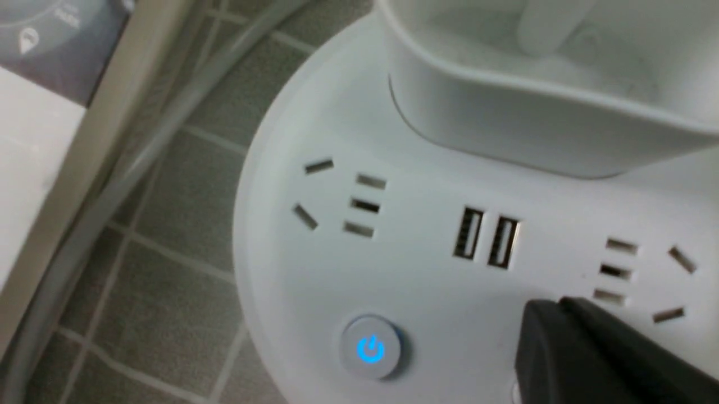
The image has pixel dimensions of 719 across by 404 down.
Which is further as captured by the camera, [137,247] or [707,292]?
[137,247]

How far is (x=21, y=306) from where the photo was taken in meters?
0.147

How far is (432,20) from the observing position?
14.1cm

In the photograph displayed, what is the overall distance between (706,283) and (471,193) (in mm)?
63

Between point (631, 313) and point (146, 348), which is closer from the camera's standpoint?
point (631, 313)

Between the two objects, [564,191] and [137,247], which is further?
[137,247]

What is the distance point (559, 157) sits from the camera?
0.400 feet

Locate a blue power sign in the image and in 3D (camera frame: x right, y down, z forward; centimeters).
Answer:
(370, 349), at (0.3, 3.7, 13.4)

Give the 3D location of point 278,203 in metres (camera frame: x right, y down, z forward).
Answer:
(-0.023, -0.001, 0.141)

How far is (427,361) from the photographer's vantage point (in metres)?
0.135

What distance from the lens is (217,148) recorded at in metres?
0.170

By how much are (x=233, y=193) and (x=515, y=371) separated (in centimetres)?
10.2

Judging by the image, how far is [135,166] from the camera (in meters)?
0.161

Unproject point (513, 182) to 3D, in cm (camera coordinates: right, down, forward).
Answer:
(4.1, -0.7, 13.6)

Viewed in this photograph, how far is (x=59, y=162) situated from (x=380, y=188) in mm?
89

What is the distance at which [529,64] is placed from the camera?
13.9 centimetres

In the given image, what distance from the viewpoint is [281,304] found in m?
0.139
